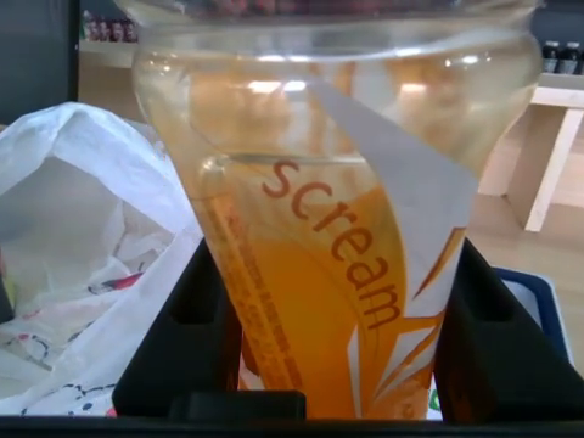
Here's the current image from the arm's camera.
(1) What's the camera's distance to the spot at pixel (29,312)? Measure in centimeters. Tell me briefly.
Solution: It's roughly 33.9 cm from the lens.
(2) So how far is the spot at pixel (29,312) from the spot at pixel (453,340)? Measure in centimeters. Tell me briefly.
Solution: About 36.7 cm.
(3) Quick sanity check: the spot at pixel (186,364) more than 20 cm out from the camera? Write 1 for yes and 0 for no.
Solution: 0
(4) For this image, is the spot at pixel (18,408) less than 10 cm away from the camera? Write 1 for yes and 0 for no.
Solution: 0
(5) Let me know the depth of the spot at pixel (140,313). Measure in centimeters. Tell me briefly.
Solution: 29.2 cm, roughly.
